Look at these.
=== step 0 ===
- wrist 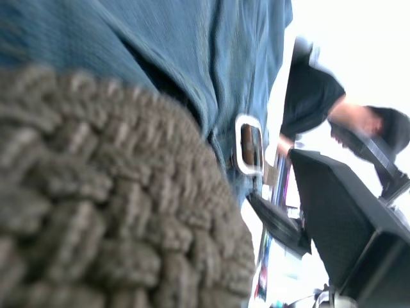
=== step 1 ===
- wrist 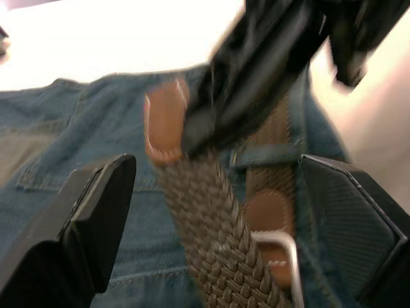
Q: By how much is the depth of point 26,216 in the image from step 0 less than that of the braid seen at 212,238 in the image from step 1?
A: 4.8 cm
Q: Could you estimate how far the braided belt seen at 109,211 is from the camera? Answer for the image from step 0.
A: 7.1 cm
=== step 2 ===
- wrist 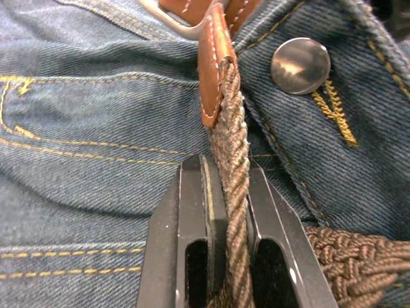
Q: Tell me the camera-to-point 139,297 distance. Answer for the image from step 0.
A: 6.4 cm
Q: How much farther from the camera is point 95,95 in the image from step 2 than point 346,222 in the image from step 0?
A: 2.3 cm
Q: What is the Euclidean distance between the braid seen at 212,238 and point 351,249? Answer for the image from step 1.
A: 5.8 cm
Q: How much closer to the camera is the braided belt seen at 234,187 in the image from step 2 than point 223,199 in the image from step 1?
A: 5.0 cm
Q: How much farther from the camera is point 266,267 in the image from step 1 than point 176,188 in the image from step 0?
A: 2.5 cm
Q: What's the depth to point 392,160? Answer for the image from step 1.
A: 17.7 cm
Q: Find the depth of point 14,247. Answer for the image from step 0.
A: 6.3 cm
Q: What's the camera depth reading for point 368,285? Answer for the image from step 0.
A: 8.3 cm
